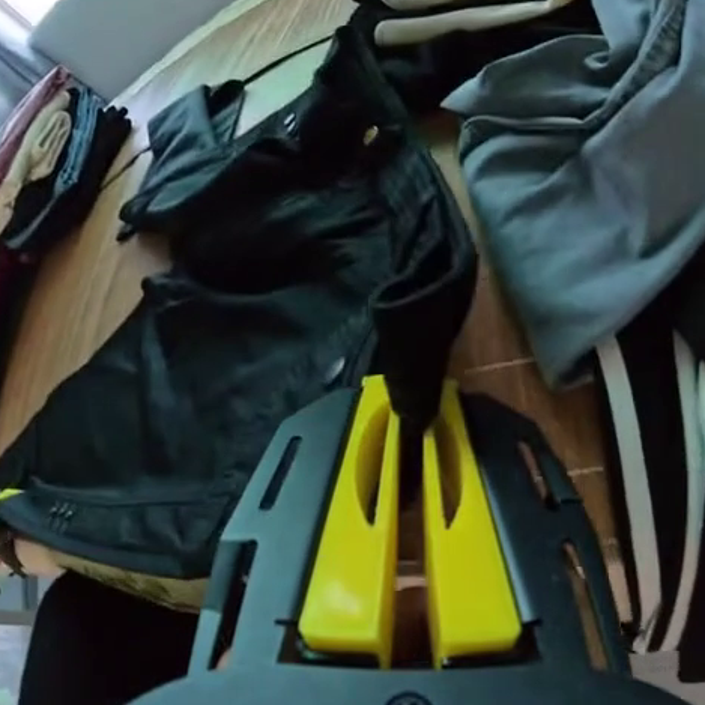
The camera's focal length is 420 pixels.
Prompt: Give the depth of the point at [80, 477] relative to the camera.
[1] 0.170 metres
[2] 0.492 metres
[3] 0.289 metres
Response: 2

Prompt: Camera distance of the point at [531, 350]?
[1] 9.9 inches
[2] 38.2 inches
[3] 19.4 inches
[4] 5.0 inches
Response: 1

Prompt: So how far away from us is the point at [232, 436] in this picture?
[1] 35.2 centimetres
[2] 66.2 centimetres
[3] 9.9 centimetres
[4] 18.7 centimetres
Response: 1

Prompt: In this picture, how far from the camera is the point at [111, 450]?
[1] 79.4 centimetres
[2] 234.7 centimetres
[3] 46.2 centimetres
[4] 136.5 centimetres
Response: 3

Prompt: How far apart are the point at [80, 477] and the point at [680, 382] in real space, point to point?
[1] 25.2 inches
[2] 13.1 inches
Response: 1

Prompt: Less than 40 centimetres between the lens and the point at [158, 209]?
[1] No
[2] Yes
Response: 1

